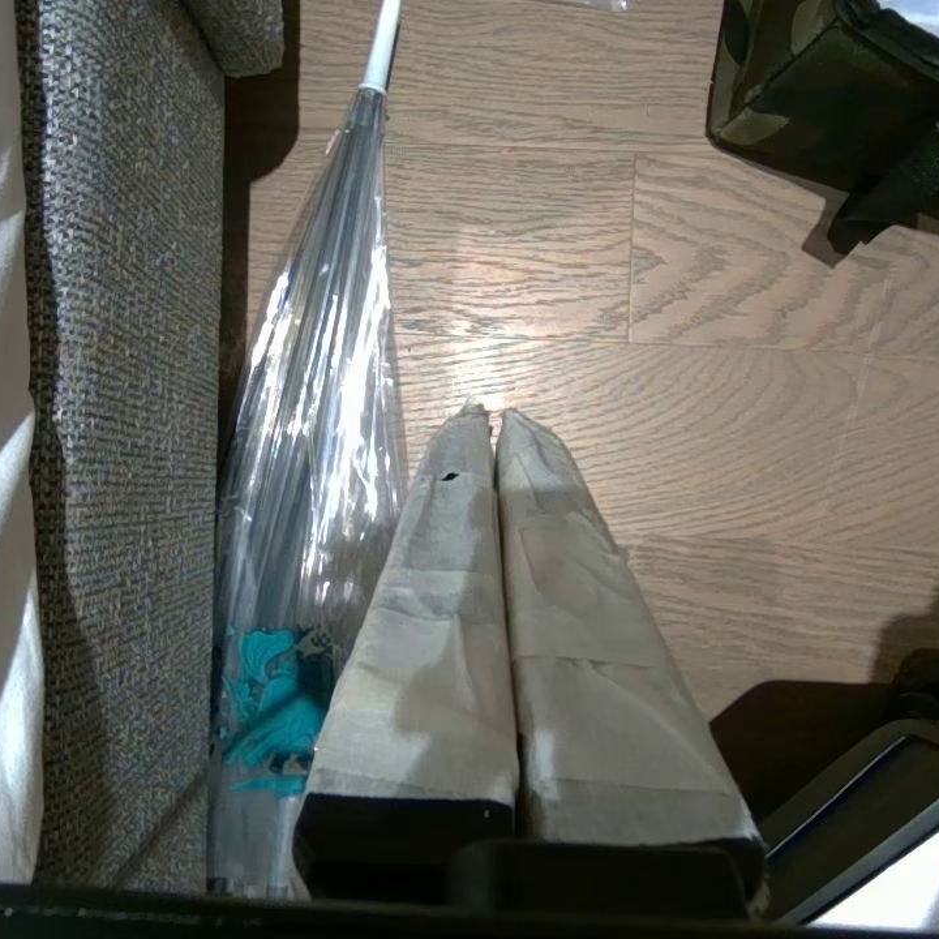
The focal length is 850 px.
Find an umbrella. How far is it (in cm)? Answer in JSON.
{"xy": [317, 431], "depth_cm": 54.1}
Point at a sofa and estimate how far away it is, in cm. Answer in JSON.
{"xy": [124, 393], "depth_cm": 32.4}
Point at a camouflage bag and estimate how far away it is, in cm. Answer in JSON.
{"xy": [787, 93], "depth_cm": 49.4}
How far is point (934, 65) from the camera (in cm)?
41.8
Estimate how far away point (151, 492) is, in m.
0.359
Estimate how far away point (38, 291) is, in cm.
27.3
